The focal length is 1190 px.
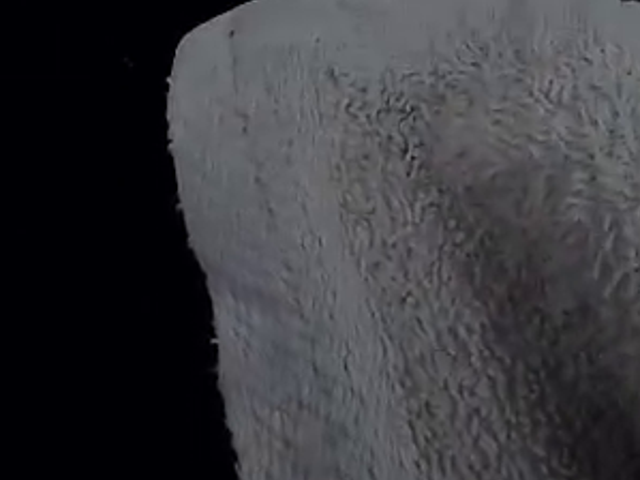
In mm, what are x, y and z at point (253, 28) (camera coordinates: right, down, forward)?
(-8, -27, 145)

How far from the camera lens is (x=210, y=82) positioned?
142 mm

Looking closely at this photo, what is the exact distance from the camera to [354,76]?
146mm

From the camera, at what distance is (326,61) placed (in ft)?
0.478

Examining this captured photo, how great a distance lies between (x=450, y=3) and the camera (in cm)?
14.8

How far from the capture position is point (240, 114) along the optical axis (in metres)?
0.141

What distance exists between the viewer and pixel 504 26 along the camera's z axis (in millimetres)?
148

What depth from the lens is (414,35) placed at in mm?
147

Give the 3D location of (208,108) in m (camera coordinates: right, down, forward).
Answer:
(-0.013, -0.016, 0.140)

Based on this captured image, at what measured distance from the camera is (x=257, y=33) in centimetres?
14.5

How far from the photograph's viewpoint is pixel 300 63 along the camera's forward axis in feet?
0.475

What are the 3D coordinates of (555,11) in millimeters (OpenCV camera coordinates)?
(31, -31, 150)
